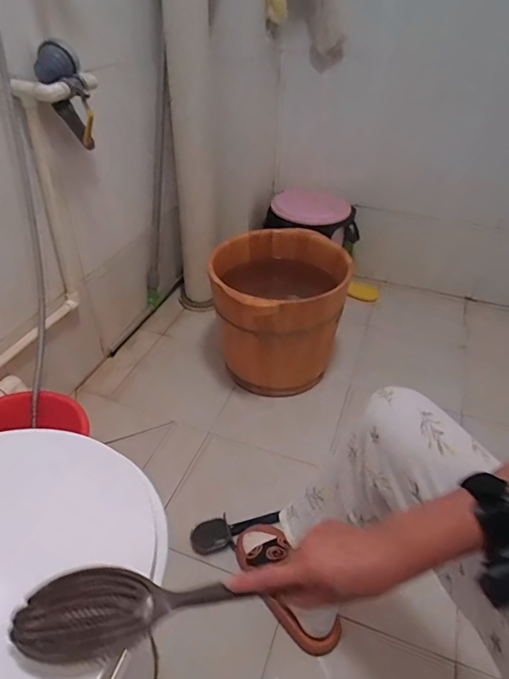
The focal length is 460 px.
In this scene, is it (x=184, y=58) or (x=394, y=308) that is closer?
(x=184, y=58)

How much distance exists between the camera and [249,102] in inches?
58.32

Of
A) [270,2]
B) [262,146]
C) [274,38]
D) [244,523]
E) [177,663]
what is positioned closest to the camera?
[177,663]

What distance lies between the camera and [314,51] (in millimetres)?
1356

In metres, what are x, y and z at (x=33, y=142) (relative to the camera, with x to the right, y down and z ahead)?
(-0.433, -0.387, 0.897)

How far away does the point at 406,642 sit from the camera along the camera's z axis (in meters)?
0.792

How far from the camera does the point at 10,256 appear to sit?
91.6 centimetres

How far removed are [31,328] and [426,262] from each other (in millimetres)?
1384

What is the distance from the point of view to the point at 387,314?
1.576 m

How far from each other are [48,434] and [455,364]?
4.258 ft

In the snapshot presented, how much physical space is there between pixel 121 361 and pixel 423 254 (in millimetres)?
1151

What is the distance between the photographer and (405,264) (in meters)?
1.720

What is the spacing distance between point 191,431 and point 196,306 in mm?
546

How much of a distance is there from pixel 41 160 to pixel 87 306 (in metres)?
0.386

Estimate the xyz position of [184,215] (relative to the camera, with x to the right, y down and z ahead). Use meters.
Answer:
(-0.216, -0.383, 1.415)

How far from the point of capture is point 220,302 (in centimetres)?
108.3

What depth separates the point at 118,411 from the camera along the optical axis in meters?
1.175

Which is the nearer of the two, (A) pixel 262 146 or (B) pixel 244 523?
(B) pixel 244 523

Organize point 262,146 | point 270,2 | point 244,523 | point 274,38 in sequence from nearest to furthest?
point 244,523 < point 270,2 < point 274,38 < point 262,146

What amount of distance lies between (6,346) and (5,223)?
25.4cm

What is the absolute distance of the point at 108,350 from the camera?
1.303 m

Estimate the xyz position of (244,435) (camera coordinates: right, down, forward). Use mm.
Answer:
(-23, 234, 1116)

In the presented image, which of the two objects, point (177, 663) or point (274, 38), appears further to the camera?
point (274, 38)
